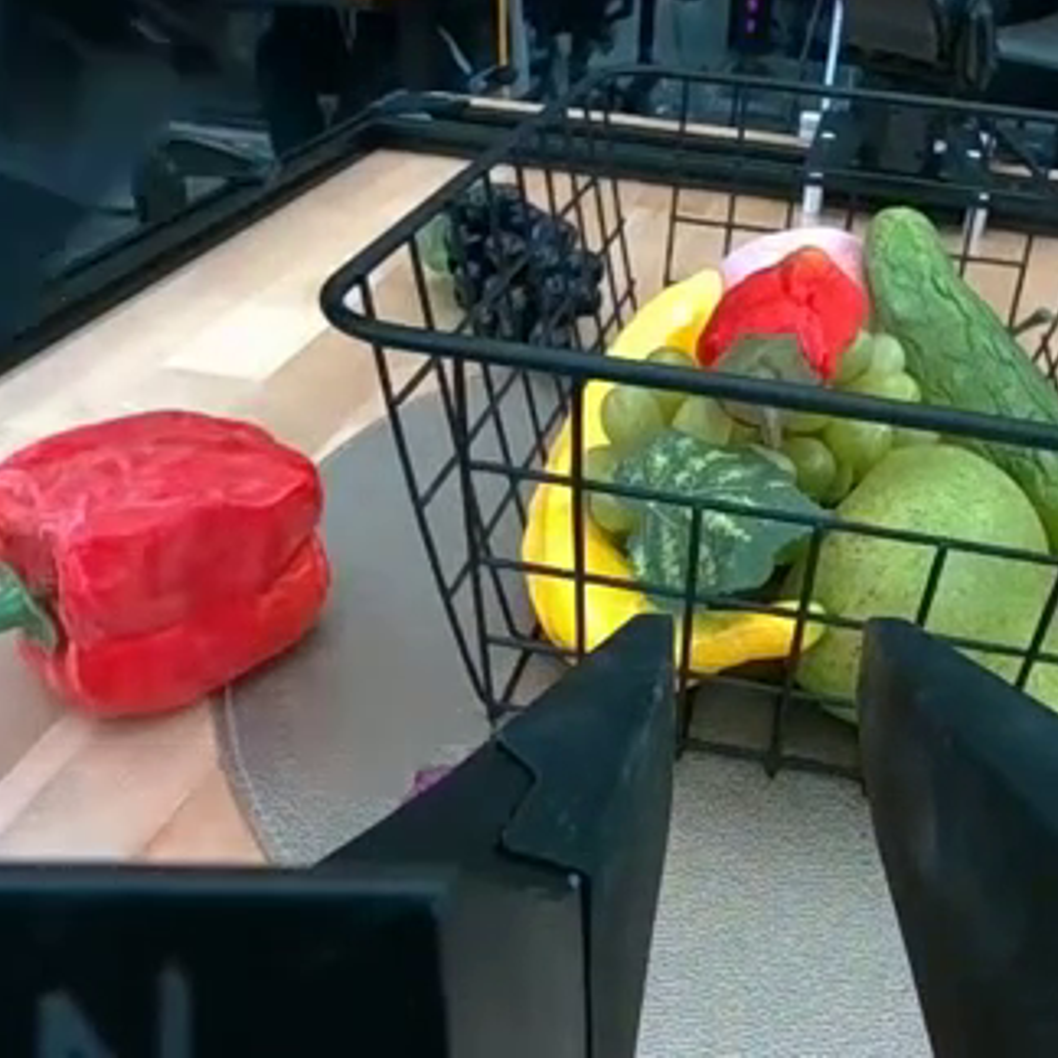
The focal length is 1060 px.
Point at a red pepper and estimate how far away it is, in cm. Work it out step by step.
Location: (148, 517)
Edge pixels: (88, 710), (196, 416)
Size in the image = √((196 − 88)² + (710 − 416)²) = 313 px
Real size ≈ 8.4 cm
Distance = focal length × real size ÷ size in the image = 1060 × 8.4 ÷ 313 = 28.4 cm
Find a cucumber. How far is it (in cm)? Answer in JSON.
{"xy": [974, 370], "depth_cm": 32.3}
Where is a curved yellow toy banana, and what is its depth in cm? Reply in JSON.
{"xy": [742, 638], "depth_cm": 27.4}
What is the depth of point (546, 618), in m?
0.290
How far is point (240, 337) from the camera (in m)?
0.491
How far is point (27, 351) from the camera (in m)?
0.458
